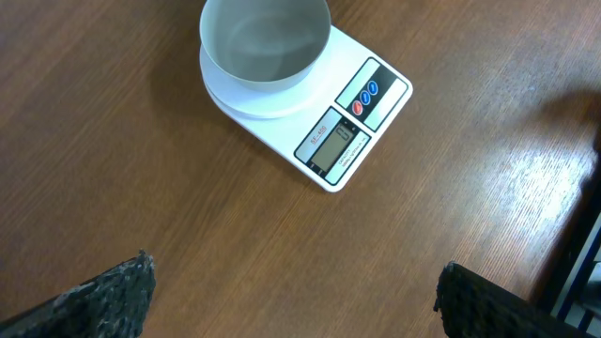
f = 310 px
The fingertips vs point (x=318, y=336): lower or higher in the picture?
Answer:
The fingertips are higher in the picture.
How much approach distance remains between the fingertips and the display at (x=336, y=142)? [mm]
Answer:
Still 232 millimetres.
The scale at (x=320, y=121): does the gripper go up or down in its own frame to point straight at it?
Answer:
Move the gripper down.
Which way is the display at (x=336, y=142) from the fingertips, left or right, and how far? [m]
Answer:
0.038 metres to the right, roughly.
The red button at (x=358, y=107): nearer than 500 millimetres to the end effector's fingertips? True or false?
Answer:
true
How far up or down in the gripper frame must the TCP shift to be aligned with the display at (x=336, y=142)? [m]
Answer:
It's 0.044 metres down in the gripper's frame.
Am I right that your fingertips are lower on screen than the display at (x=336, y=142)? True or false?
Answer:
True.
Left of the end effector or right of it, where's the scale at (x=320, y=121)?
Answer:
From what I can see, right.
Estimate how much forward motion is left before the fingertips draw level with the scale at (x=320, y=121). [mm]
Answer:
242 millimetres.
